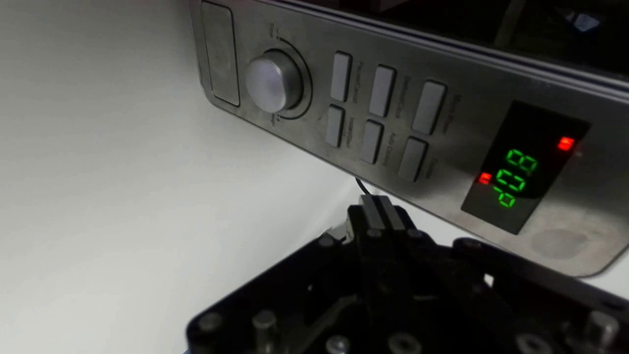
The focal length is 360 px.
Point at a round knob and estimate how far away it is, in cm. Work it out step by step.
Location: (273, 82)
Edge pixels: (260, 56), (288, 108)
Span in the image = √((288 − 260)² + (108 − 56)²) = 59 px
Physical span ≈ 2.9 cm
Depth = focal length × physical span / span in the image = 360 × 2.9 / 59 = 17.7 cm
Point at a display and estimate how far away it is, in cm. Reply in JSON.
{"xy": [540, 134], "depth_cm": 12.7}
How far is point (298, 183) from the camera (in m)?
0.47
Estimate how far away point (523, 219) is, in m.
0.15
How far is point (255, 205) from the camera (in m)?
0.41
